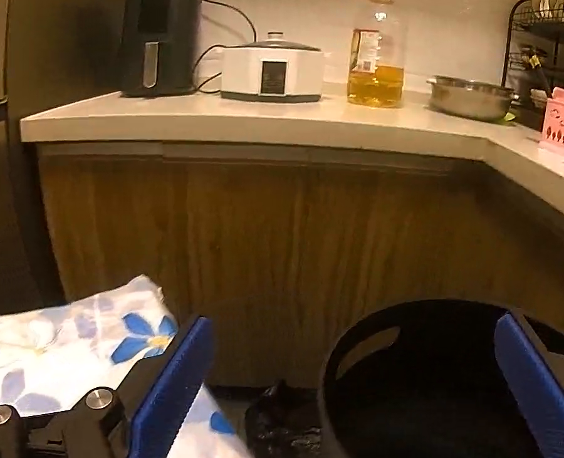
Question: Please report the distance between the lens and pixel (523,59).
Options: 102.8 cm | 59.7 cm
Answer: 102.8 cm

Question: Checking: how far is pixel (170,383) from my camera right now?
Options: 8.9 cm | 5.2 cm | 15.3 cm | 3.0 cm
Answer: 8.9 cm

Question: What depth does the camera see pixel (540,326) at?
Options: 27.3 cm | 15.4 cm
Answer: 27.3 cm

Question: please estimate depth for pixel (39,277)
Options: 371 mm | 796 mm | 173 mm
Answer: 796 mm

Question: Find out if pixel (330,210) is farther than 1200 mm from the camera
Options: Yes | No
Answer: No

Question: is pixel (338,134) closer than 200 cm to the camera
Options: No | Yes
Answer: Yes

